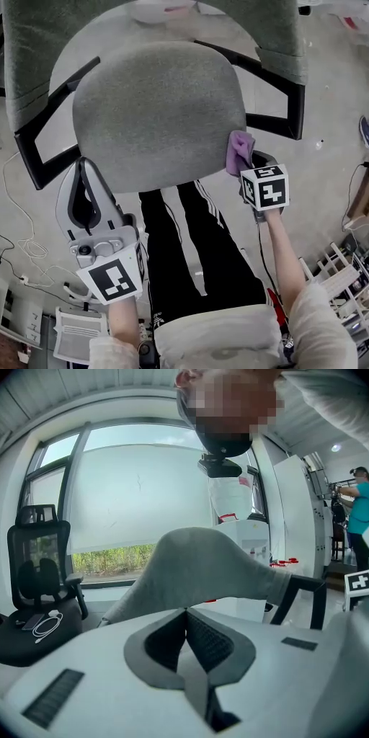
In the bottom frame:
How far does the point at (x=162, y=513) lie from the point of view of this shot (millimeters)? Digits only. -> 1065
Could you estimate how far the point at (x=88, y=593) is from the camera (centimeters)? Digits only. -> 74.7
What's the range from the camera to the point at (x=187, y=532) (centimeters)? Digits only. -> 37.6
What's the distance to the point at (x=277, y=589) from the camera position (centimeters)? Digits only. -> 27.8
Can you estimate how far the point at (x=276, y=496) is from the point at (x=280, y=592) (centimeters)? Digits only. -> 164.8
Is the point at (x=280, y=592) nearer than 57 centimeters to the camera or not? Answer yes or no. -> Yes
